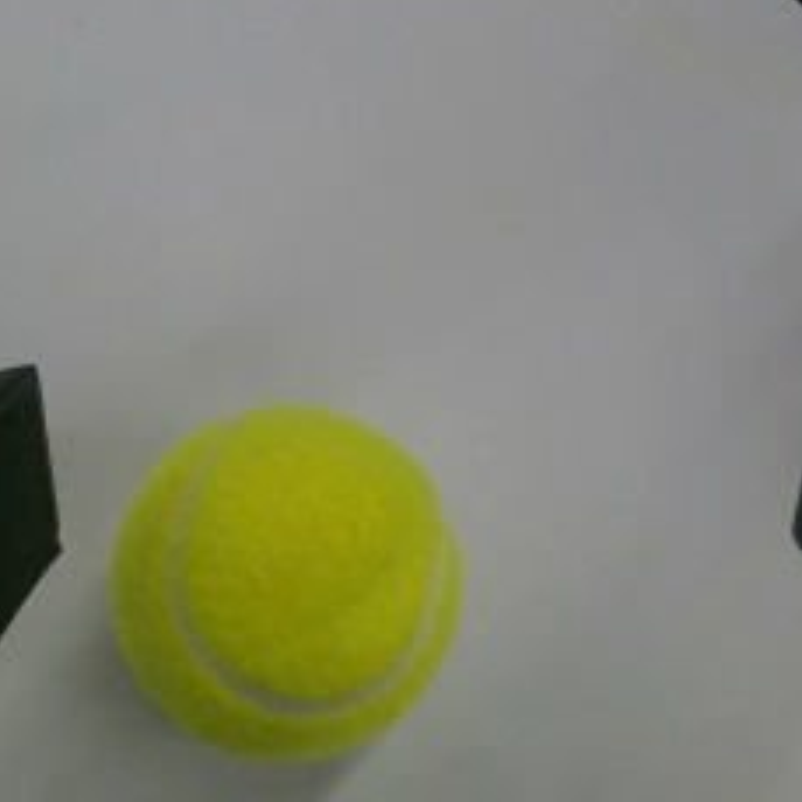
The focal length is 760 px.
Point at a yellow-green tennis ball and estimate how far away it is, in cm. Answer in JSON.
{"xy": [285, 565], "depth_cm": 12.0}
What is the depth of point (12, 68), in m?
0.23
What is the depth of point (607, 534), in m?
0.22
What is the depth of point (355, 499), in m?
0.13
